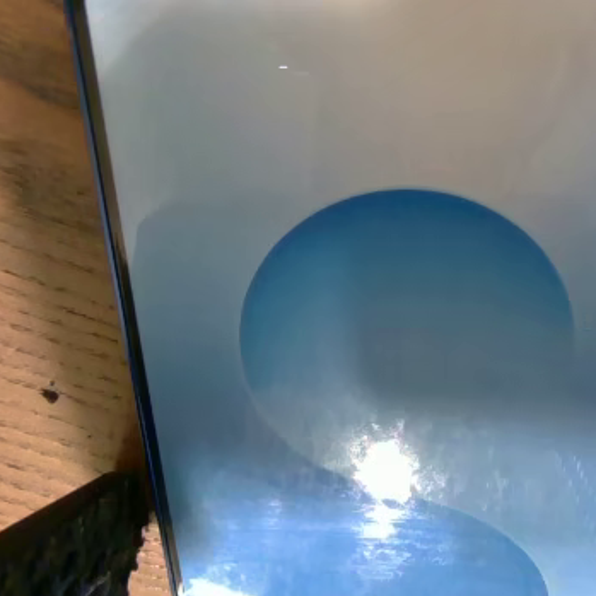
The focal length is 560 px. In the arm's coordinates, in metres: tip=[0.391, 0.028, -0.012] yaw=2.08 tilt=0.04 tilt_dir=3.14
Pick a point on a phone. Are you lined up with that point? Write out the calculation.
Phone: at (420, 181)
Spot straight below the gripper: (376, 504)
Offset right in the image ≈ 0.005 m
Offset up in the image ≈ 0.057 m
Image right, in the arm's axes = (cos(yaw), sin(yaw)) = (cos(2.08), sin(2.08)) = (-0.487, 0.873)
Image up, in the arm's axes = (-sin(yaw), cos(yaw)) = (-0.873, -0.487)
Move = offset right · image right + offset up · image up = 0.005 · (-0.487, 0.873) + 0.057 · (-0.873, -0.487) = (-0.052, -0.023) m
New position = tip + move = (0.391, 0.028) + (-0.052, -0.023) = (0.339, 0.005) m
Distance to move = √((-0.052)² + (-0.023)²) = 0.057 m
Lined up (within 0.02 m)? 0.057 ≥ 0.02, so no
